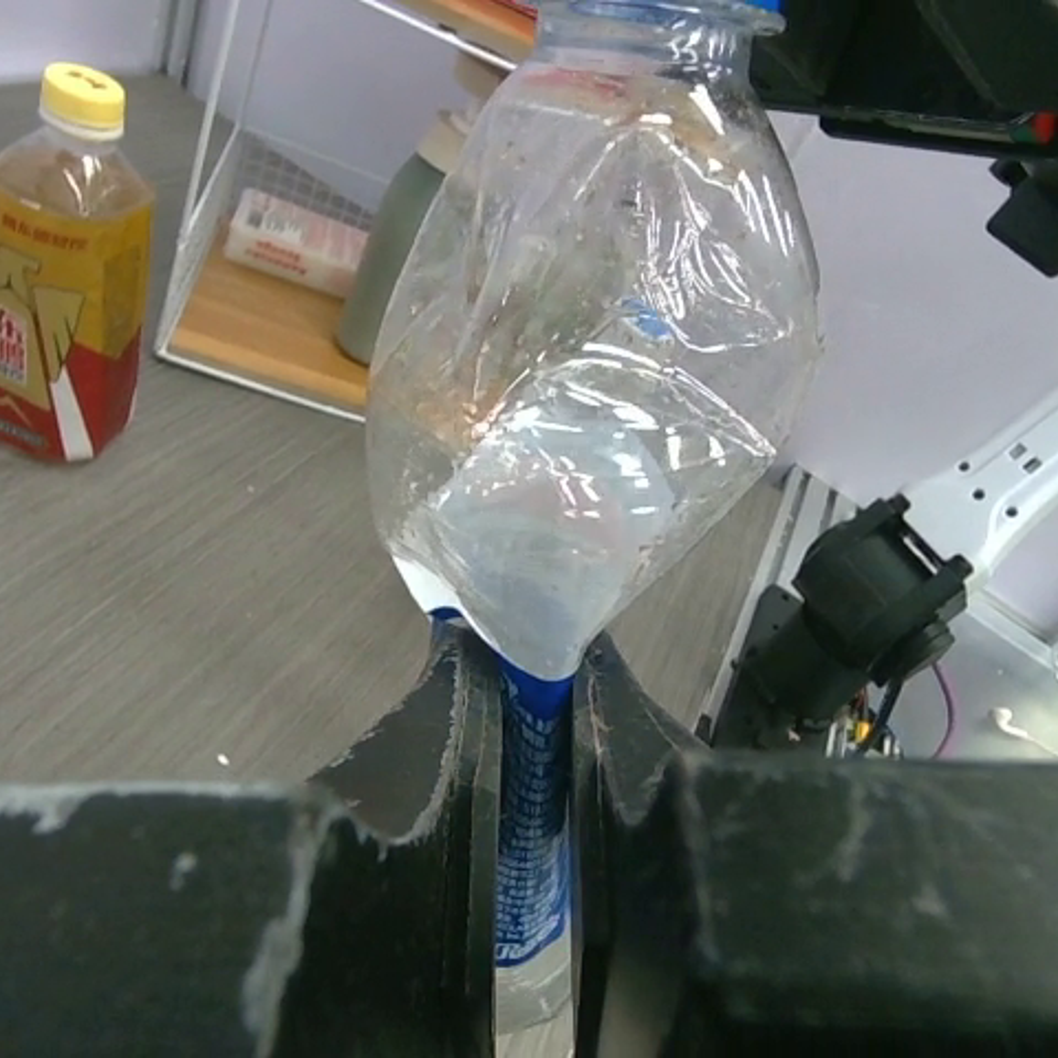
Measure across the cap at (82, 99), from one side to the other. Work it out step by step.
True size ≈ 2.9 cm
Edge pixels: (79, 134), (86, 66)
Size in pixels = √((86 − 79)² + (134 − 66)²) = 68 px
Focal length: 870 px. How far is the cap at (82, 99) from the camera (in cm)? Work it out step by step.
Depth = focal length × true size / size in pixels = 870 × 2.9 / 68 = 37.1 cm
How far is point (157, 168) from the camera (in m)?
0.693
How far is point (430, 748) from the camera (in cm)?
8.9
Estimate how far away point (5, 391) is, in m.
0.408
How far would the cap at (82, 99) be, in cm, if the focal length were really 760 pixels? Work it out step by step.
Depth = focal length × true size / size in pixels = 760 × 2.9 / 68 = 32.4 cm
